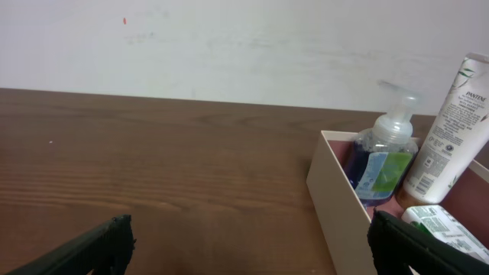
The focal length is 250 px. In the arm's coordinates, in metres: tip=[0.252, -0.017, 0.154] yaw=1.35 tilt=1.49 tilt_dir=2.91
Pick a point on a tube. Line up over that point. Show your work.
Tube: at (457, 137)
Going straight down, the gripper lands: below the picture
Offset right in the picture: about 0.249 m
Offset up in the picture: about 0.178 m
Picture right, in the arm's axes = (cos(yaw), sin(yaw)) = (cos(1.35), sin(1.35)) = (0.219, 0.976)
Picture up, in the arm's axes = (-sin(yaw), cos(yaw)) = (-0.976, 0.219)
Move = offset right * picture right + offset up * picture up = 0.249 * (0.219, 0.976) + 0.178 * (-0.976, 0.219) = (-0.119, 0.282) m
Goal = tip + move = (0.252, -0.017) + (-0.119, 0.282) = (0.133, 0.265) m
Distance to move = sqrt((-0.119)^2 + 0.282^2) = 0.306 m
Lined up before the move (within 0.02 m)? 0.306 >= 0.02, so no
